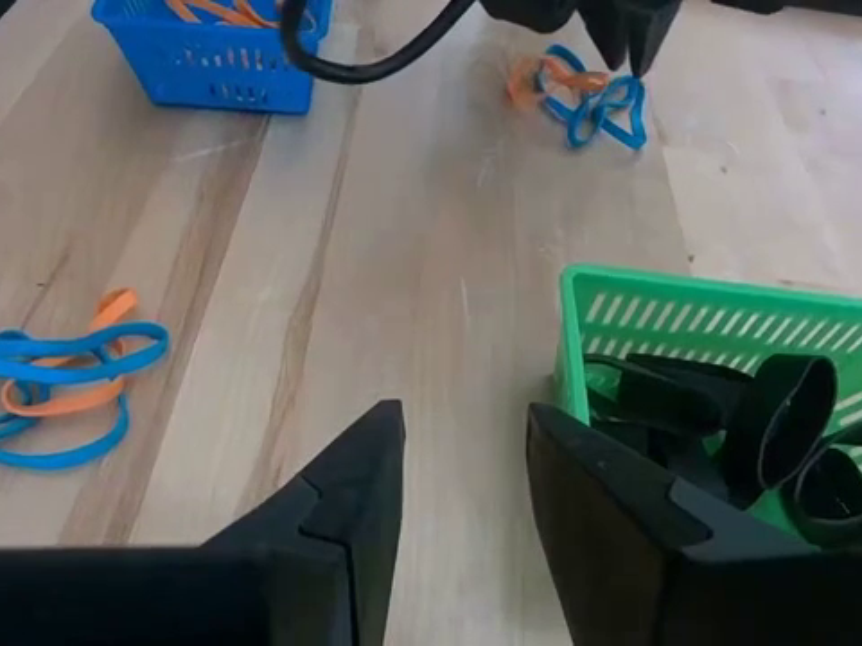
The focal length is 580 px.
How far ahead, along the approach direction, is the green basket at [733, 307] from the gripper fingers? Answer in a sentence.

In the pointing direction, the distance still to close between the jaws and the green basket at [733, 307] is 4.7in.

Is the pointing axis of your fingers within 2in of the green basket at [733, 307]? Yes or no?

No.

